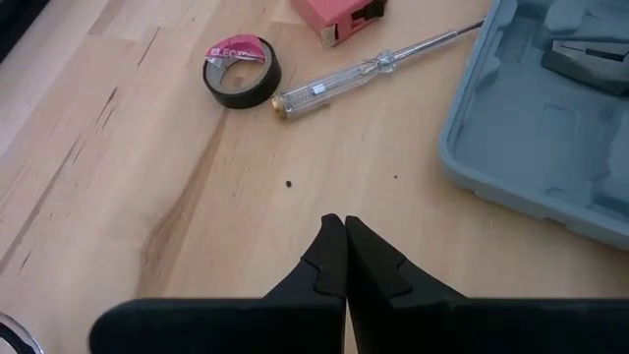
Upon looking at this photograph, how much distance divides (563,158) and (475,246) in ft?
0.195

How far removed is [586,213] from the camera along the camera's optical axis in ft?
0.406

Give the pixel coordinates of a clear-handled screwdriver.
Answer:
[369, 69]

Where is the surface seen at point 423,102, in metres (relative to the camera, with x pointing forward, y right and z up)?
(0.168, 0.056, 0.041)

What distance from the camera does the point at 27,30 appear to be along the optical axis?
22.8cm

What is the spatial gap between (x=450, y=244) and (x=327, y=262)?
0.088 m

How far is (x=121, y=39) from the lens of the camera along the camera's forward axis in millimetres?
214

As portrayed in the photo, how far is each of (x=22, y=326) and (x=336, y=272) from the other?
17.1 cm

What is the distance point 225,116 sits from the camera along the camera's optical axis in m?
0.180

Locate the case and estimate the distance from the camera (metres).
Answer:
(550, 128), 0.151 metres

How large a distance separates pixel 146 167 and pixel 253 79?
0.078m

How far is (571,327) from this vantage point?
0.036m

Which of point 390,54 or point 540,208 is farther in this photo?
point 390,54

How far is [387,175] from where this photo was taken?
0.155m

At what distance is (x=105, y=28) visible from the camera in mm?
220

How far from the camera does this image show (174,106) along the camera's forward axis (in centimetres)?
18.7

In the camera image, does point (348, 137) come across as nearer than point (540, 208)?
No

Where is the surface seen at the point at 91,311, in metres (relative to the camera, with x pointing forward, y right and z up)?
(0.148, -0.106, -0.061)
